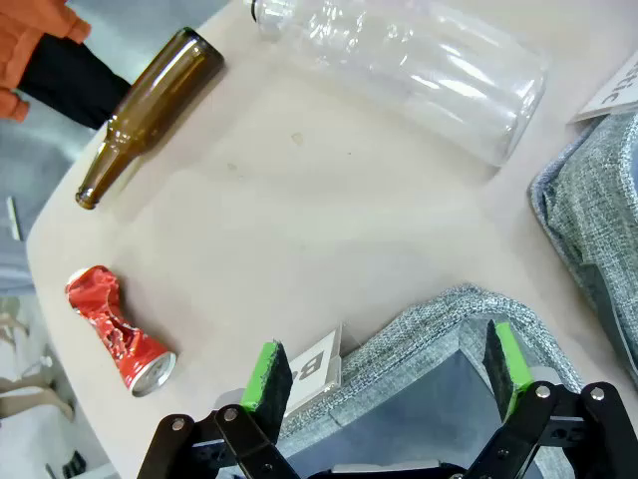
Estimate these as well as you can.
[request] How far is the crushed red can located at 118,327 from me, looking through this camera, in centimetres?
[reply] 26.4
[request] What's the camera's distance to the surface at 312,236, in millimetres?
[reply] 260
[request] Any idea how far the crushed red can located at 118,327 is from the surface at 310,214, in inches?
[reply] 7.3
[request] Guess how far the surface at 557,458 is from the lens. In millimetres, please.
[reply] 183
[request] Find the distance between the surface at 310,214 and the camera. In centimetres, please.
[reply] 26.2
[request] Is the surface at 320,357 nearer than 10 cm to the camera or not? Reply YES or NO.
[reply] NO.
